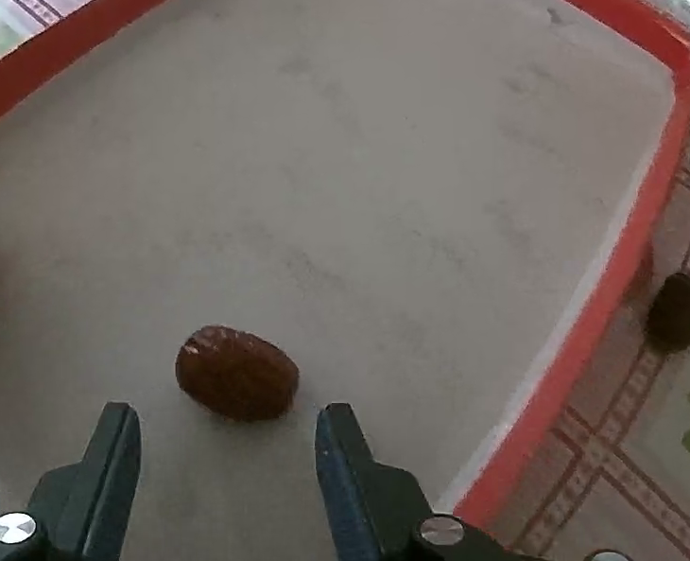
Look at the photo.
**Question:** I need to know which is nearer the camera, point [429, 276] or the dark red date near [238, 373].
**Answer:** It's the dark red date near [238, 373].

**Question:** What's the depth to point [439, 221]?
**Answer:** Point [439, 221] sits about 7 in away.

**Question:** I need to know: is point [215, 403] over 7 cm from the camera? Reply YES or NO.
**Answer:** YES.

